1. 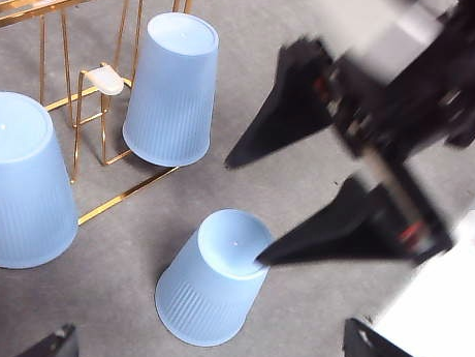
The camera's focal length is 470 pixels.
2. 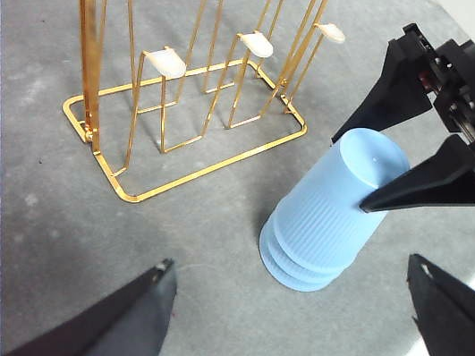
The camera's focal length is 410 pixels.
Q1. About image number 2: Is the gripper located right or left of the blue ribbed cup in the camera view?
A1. Left

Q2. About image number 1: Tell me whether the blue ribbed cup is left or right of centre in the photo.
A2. Left

